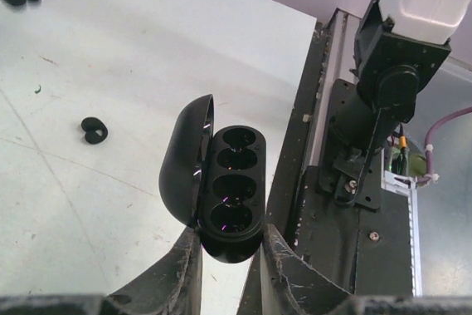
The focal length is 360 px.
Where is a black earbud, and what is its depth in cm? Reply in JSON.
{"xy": [93, 125], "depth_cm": 33.2}
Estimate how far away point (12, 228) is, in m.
0.27
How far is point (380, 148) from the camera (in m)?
0.41
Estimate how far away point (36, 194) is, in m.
0.29
